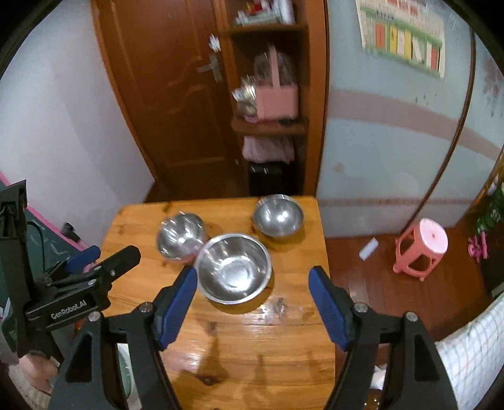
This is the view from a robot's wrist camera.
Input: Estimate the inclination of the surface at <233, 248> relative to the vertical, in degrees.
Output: 41 deg
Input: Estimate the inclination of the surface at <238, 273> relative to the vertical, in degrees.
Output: 80 deg
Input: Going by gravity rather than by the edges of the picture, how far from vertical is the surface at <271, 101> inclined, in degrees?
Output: 2 deg
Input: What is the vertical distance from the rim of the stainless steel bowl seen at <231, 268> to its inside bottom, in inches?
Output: 1.9 inches
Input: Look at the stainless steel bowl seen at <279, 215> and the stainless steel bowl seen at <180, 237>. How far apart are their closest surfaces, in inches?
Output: 4.2 inches
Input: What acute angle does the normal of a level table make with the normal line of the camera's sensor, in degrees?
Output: 42 deg
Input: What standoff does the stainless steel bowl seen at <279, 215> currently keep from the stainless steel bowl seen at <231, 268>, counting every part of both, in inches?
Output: 1.3 inches
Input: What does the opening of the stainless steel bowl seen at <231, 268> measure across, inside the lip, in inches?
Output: 5.4 inches
